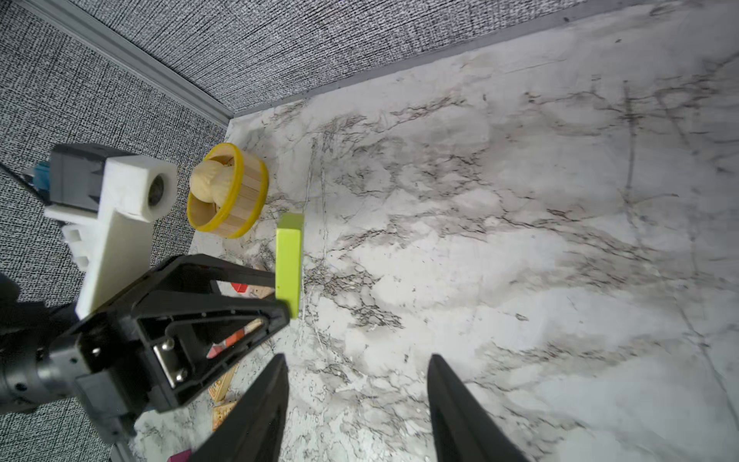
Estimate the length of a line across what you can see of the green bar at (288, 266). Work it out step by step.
True span ~ 5.6 cm
Opposite edges: (287, 304), (290, 213)
Span in the image = sqrt((290 - 287)**2 + (304 - 213)**2) = 91 px
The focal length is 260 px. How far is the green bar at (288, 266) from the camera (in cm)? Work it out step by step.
Depth = focal length * true span / span in the image = 260 * 5.6 / 91 = 16.0 cm
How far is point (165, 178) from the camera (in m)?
0.156
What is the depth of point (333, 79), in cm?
48.4
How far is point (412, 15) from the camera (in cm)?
34.3
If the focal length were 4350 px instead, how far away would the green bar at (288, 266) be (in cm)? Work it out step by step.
Depth = focal length * true span / span in the image = 4350 * 5.6 / 91 = 267.7 cm
